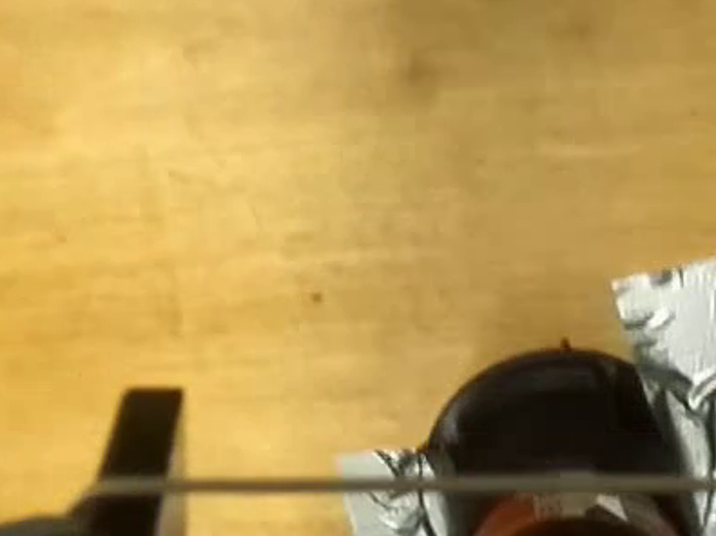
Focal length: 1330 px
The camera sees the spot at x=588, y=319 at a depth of 0.49 m.
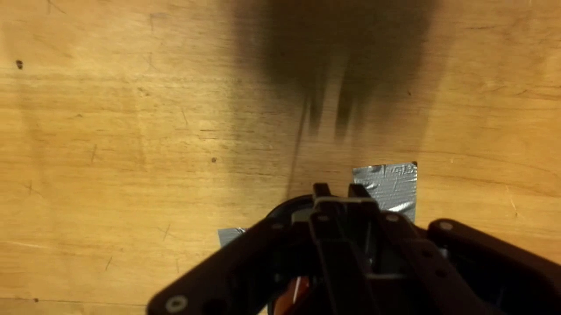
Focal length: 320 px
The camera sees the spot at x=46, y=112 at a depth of 0.23 m.
